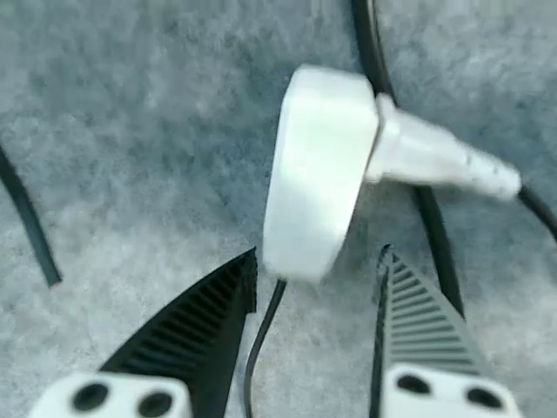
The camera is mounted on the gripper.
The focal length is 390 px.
[request] What margin of depth does the spot at pixel (76, 140) have over the spot at pixel (345, 199)? Tell me briefly.
[reply] Roughly 42 mm farther from the camera.
[request] What margin of depth does the spot at pixel (238, 96) have over the spot at pixel (368, 112)? Tell me briefly.
[reply] Roughly 38 mm farther from the camera.
[request] What margin of depth does the spot at pixel (206, 136) have over the spot at pixel (412, 329)? Tell me briefly.
[reply] Roughly 53 mm farther from the camera.
[request] Do you think the spot at pixel (1, 127) or the white outlet socket at (318, 166) is closer to the camera? Tell me briefly.
[reply] Looks like the white outlet socket at (318, 166).
[request] How distant is the white outlet socket at (318, 166) from the spot at pixel (206, 136)? Answer in a sentence.
[reply] They're about 56 mm apart.
